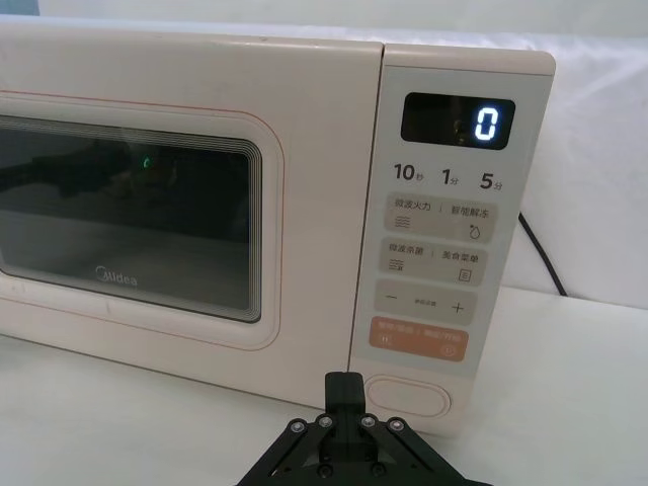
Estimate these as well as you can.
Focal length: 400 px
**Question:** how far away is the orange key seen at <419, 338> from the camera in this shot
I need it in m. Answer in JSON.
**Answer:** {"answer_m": 0.248}

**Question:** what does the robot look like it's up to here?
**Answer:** It seems to be going for the microwave, probably to press a button or open the door.

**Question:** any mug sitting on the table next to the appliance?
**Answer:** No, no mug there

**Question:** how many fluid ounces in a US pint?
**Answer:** A US pint is 16 US fluid ounces.

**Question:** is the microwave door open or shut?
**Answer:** Shut

